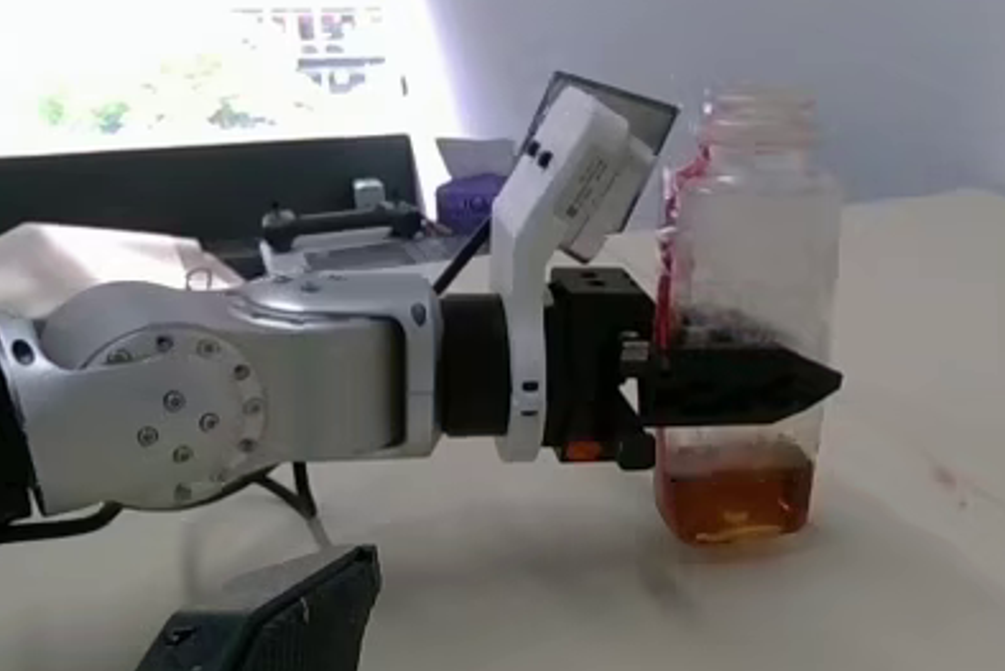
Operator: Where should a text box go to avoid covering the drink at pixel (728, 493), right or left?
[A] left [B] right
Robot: [A] left
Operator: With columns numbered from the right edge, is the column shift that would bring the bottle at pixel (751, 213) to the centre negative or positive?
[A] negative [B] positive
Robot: [B] positive
